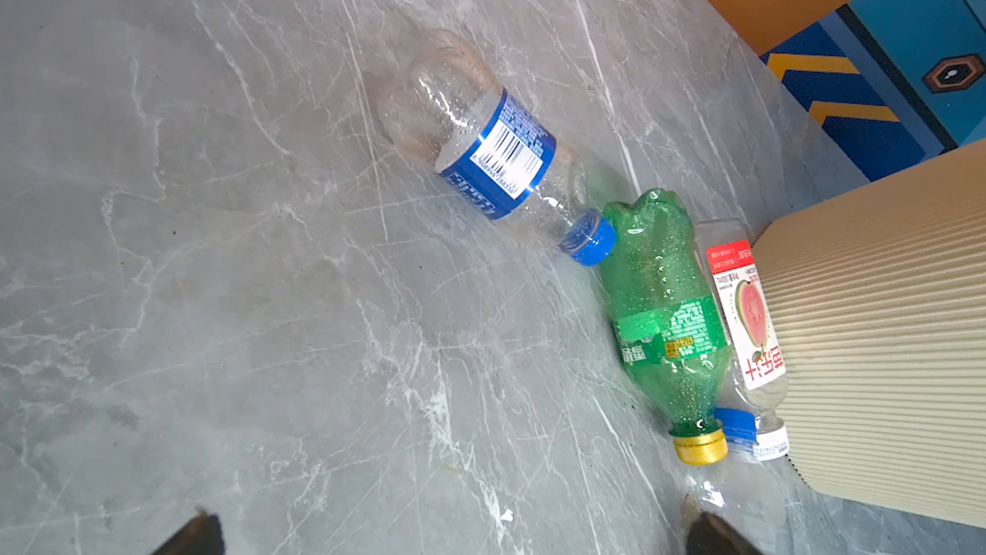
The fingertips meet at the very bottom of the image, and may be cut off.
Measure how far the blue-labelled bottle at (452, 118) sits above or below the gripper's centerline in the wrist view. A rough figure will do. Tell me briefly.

4 cm up.

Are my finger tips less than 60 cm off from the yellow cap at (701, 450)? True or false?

True.

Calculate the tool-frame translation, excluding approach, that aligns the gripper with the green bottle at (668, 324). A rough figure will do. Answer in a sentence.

It's 13 cm right and 7 cm down.

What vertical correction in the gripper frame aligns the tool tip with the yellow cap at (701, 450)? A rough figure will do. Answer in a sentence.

It's 14 cm down.

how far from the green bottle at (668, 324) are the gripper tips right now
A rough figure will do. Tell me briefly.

Approximately 23 cm.

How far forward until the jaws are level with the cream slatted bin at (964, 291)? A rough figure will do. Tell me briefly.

Roughly 17 cm.

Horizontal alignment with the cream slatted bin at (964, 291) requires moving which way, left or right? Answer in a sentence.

That's right.

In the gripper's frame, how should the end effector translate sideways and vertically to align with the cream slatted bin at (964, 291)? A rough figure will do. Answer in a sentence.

Shift 29 cm right and 5 cm down.

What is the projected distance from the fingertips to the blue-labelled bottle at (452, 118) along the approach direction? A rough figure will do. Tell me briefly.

Close to 18 cm.

